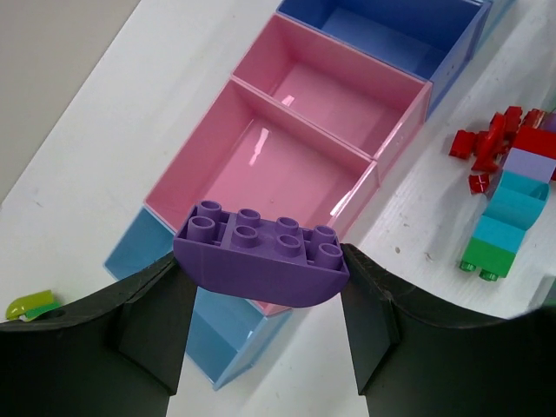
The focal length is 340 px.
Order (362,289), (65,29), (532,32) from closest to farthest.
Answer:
(362,289), (532,32), (65,29)

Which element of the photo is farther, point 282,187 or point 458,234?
point 282,187

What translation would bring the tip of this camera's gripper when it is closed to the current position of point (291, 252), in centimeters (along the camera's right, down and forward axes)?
(1.0, -0.3, -3.4)

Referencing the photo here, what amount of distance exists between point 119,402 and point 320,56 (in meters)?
0.336

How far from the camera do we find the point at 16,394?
0.052 meters

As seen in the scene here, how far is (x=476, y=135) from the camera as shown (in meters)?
0.301

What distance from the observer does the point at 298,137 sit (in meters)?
0.358

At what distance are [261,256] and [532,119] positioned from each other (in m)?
0.293

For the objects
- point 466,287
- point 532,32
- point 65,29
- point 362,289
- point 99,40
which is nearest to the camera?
point 362,289

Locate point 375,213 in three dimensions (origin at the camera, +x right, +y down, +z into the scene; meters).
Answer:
(0.092, 0.000, 0.328)

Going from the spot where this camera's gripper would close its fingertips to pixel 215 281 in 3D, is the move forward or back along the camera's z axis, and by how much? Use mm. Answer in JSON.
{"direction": "back", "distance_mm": 31}

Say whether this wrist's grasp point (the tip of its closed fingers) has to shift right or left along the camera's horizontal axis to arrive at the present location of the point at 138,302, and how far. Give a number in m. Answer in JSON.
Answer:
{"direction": "left", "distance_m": 0.030}

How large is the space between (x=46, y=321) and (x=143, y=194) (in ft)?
1.244

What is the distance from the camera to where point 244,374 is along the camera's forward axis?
34.0cm

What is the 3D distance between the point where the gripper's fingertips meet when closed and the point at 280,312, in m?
0.162

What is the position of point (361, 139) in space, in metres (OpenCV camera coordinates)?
(0.082, -0.075, 0.343)

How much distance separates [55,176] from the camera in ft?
1.565

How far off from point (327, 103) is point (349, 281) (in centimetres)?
27.9

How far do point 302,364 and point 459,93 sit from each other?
0.300 m

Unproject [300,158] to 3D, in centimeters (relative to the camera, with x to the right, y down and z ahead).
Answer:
(2.1, -5.8, 36.0)

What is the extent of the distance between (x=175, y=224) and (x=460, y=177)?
270 millimetres

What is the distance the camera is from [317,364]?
12.59 inches

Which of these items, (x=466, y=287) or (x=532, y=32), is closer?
(x=466, y=287)

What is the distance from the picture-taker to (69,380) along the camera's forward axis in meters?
0.060

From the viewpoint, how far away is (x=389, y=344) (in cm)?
7.9

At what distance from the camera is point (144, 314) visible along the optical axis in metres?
0.090

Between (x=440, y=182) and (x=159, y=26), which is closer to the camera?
(x=440, y=182)
